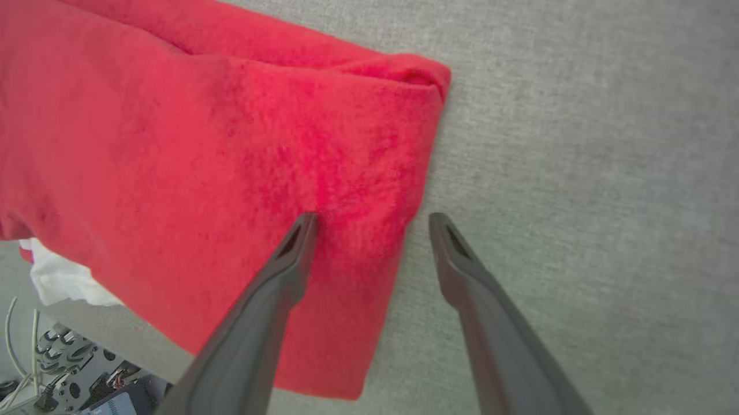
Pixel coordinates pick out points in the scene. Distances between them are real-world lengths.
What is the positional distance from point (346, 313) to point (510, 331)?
77 millimetres

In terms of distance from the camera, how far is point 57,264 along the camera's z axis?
0.15 meters

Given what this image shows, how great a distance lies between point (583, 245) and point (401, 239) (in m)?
0.07

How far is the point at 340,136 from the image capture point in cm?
11.7

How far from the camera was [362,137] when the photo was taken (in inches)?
4.53

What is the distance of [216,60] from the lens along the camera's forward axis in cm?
12.3

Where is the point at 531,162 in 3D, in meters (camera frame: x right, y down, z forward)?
(0.066, -0.017, 0.114)

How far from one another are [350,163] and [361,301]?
60mm

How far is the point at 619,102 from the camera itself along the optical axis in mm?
108

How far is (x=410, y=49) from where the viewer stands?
122 millimetres

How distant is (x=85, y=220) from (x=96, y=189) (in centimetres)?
2.0

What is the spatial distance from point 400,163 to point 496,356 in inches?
2.93

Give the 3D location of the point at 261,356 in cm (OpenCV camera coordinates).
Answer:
(-2.4, 3.4, 6.3)

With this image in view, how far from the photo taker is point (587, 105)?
4.34 inches

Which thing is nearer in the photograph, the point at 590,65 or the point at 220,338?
the point at 220,338

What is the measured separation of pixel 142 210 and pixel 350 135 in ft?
0.36

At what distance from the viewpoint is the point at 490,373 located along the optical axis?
6.1 cm

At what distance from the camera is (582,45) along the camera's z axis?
4.38 inches

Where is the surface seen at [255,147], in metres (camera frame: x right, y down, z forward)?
(-0.050, -0.025, 0.126)

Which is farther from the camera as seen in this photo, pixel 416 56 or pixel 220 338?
pixel 416 56
